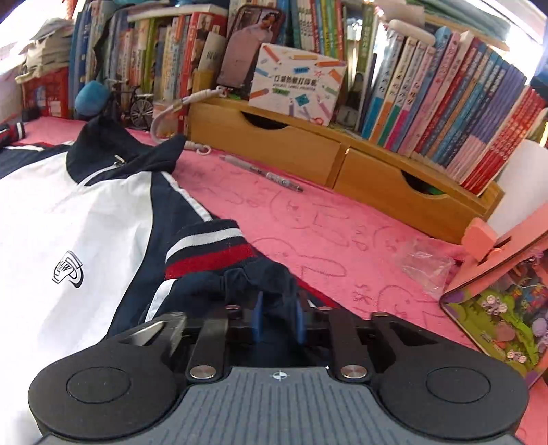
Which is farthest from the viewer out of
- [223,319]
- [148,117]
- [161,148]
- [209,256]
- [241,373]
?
[148,117]

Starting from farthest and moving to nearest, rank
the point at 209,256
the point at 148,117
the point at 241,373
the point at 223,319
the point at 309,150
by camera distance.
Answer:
the point at 148,117 > the point at 309,150 > the point at 209,256 > the point at 223,319 > the point at 241,373

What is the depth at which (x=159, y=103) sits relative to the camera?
1.215 ft

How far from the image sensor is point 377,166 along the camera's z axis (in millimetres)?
316

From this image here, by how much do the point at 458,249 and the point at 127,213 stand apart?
41.2 centimetres

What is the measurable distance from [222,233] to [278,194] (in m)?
0.172

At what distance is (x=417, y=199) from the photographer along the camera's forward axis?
12.53 inches

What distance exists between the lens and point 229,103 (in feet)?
1.111

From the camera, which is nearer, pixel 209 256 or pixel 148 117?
pixel 209 256

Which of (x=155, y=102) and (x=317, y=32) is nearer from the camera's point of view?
(x=317, y=32)

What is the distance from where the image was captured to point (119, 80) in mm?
373

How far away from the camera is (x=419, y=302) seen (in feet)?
0.784

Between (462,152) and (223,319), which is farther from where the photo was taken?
(462,152)

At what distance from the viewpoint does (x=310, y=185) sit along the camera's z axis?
0.359 meters

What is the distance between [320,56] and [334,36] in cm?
8.4

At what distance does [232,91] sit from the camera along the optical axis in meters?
0.353

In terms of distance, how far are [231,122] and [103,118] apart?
20.4 centimetres

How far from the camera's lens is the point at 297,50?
267 millimetres

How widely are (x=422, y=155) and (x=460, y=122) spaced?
0.275 feet

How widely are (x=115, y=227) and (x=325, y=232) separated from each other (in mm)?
222

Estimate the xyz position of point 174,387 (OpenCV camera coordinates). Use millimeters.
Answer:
(-24, 35, 48)

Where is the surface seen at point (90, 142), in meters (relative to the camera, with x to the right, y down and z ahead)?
(-0.277, -0.137, 0.281)

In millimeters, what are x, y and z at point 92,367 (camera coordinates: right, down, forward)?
(-49, 35, 48)
